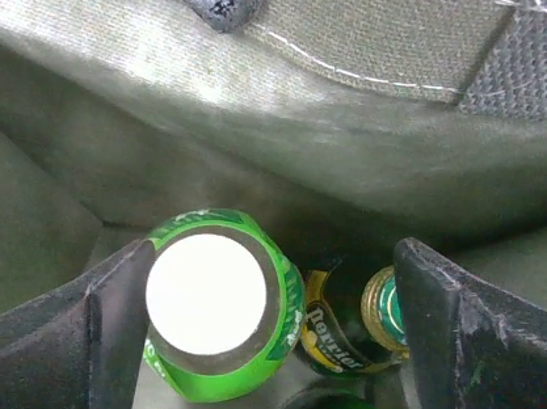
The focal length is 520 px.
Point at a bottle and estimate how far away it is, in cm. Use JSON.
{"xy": [353, 331], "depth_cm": 20.3}
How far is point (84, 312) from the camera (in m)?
0.096
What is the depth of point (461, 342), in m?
0.097
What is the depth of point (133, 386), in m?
0.129
